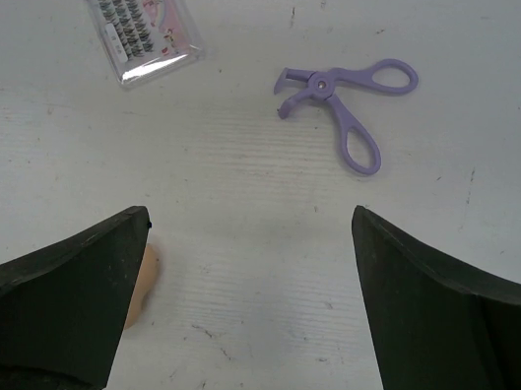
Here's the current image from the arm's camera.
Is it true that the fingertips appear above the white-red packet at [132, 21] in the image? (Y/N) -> N
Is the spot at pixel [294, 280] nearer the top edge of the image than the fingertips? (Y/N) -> N
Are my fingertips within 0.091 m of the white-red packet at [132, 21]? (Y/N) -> N
